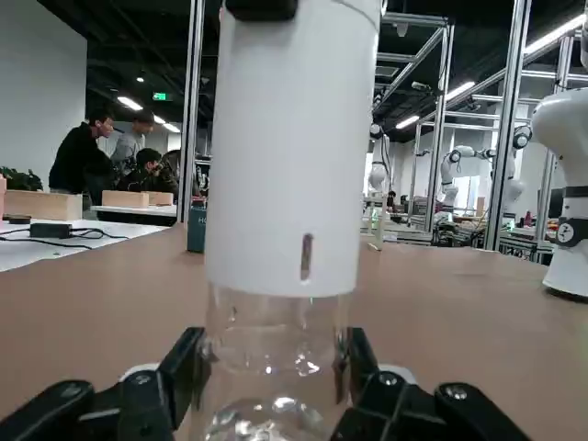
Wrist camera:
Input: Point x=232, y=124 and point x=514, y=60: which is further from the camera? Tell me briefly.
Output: Point x=514, y=60 is further away.
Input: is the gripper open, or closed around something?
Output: closed around something
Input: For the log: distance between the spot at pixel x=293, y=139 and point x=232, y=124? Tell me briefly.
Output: 0.020m or so.
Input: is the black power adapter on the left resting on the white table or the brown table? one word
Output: white
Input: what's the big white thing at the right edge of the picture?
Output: a robot arm
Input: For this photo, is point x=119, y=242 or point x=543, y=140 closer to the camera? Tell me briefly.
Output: Point x=543, y=140 sits closer.
